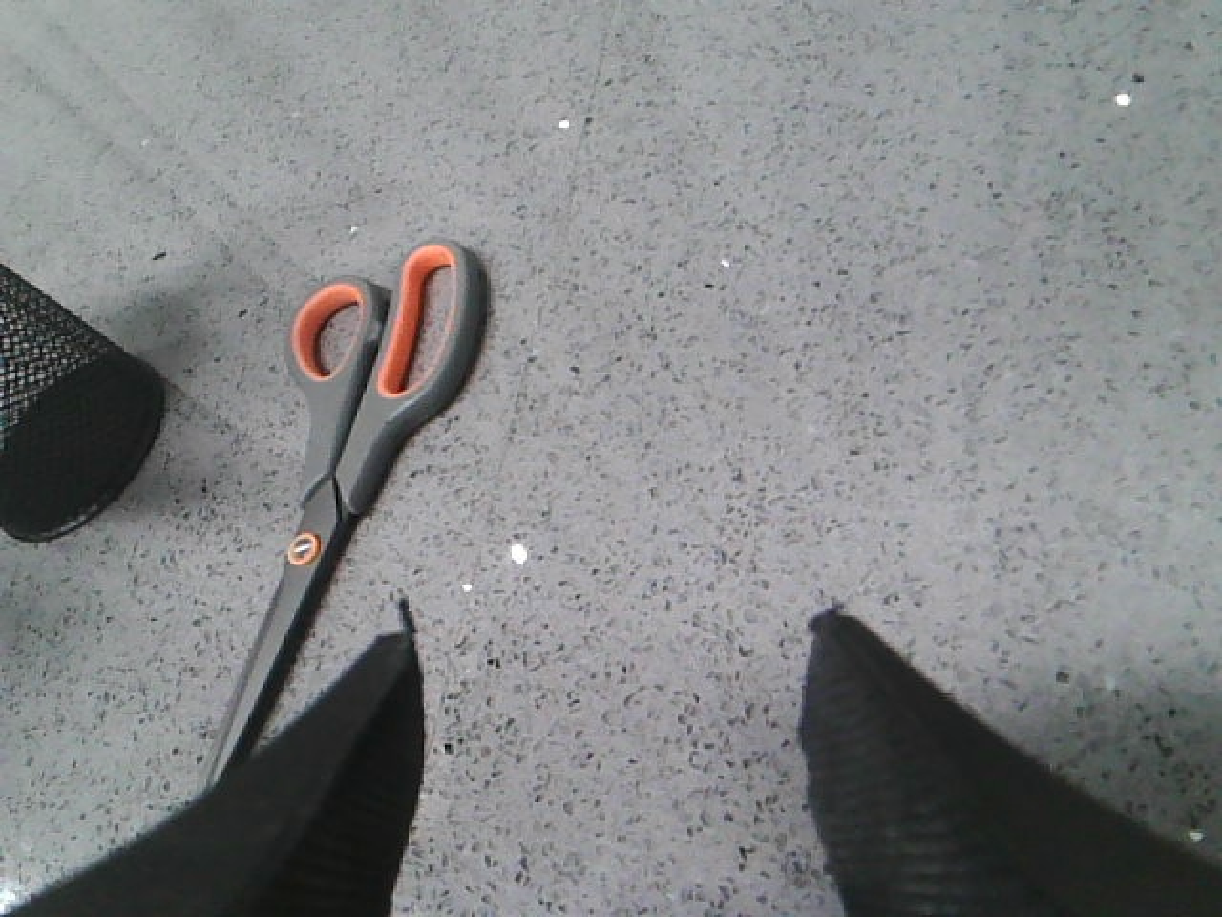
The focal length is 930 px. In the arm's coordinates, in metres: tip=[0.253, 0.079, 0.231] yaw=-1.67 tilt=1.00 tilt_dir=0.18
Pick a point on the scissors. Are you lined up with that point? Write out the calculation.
Scissors: at (367, 411)
Going straight down, the gripper lands at: (835, 847)
Error right in the picture ≈ -0.128 m
Error up in the picture ≈ 0.141 m
Picture right, in the arm's axes = (cos(yaw), sin(yaw)) = (cos(-1.67), sin(-1.67)) = (-0.099, -0.995)
Picture up, in the arm's axes = (-sin(yaw), cos(yaw)) = (0.995, -0.099)
Move = error right · picture right + error up · picture up = -0.128 · (-0.099, -0.995) + 0.141 · (0.995, -0.099) = (0.153, 0.113) m
Goal = tip + move = (0.253, 0.079) + (0.153, 0.113) = (0.406, 0.192) m
Length of the move = √(0.153² + 0.113²) = 0.190 m
Lined up (within 0.02 m)? 0.190 ≥ 0.02, so no
